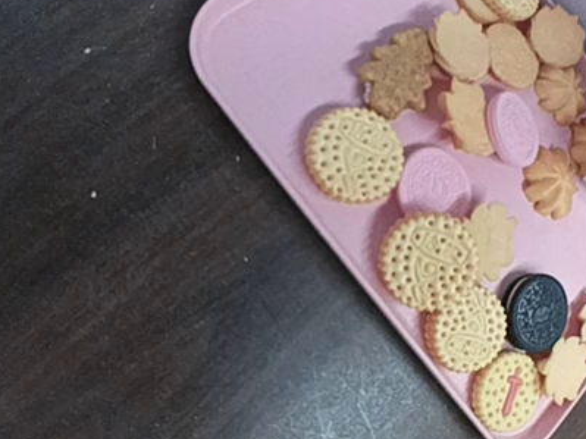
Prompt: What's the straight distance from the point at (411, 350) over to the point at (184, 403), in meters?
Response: 0.118m.

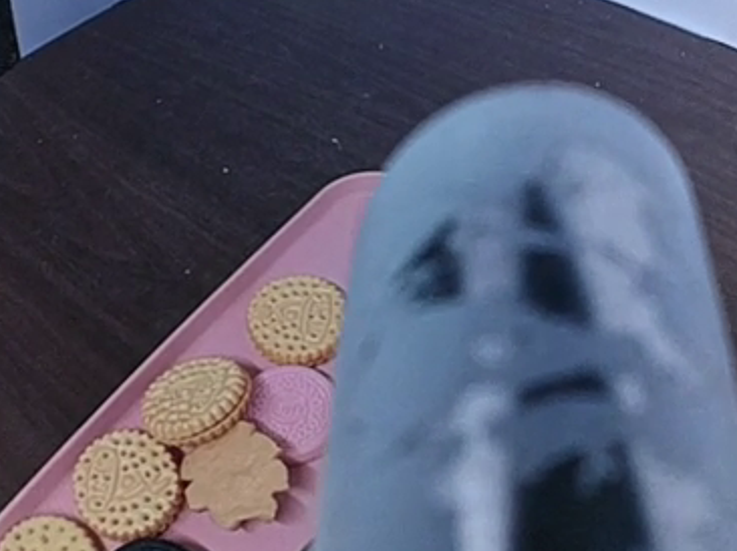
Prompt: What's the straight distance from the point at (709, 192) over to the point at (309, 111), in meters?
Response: 0.256m.

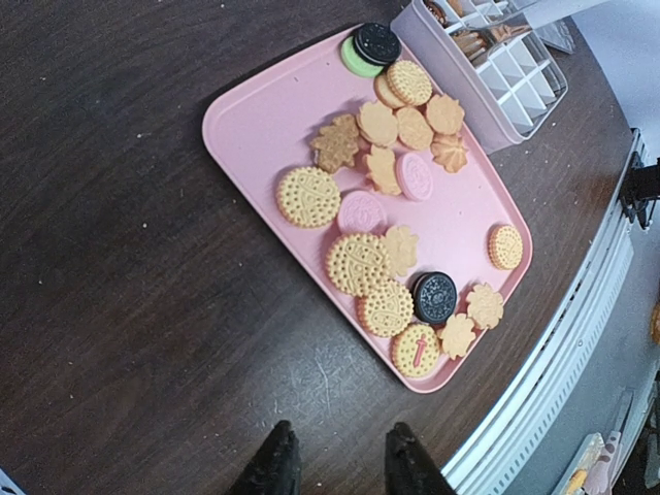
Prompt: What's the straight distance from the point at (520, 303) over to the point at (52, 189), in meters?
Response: 0.458m.

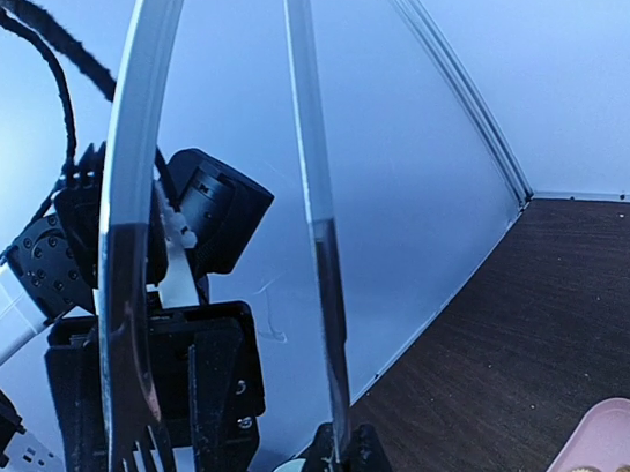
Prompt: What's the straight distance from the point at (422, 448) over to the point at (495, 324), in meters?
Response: 0.196m.

